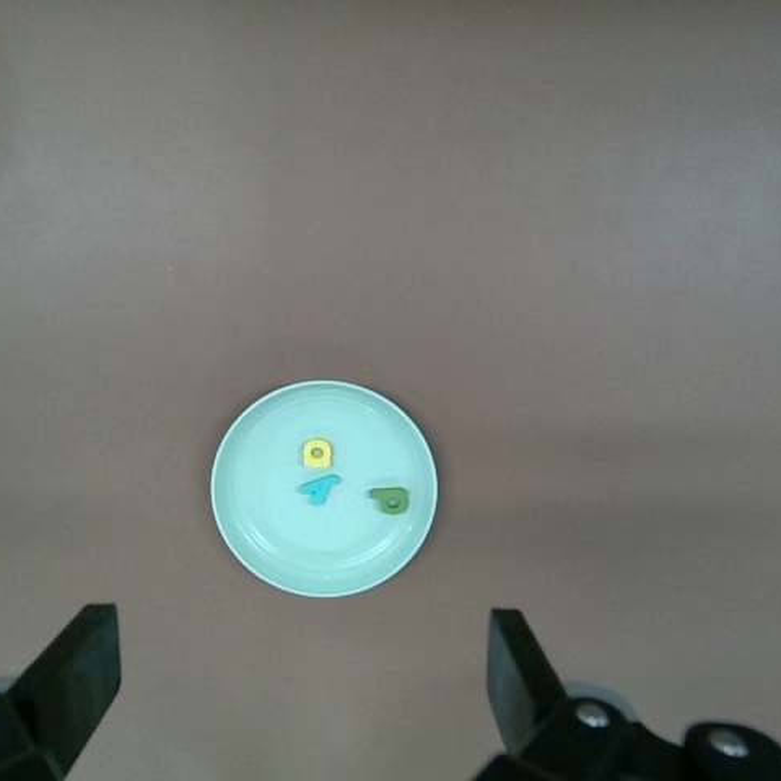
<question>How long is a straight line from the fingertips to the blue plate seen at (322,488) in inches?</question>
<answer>Approximately 16.0 inches</answer>
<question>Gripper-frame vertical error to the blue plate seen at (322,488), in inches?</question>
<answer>Down 2.9 inches</answer>
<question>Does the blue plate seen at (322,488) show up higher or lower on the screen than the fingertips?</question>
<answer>Higher</answer>
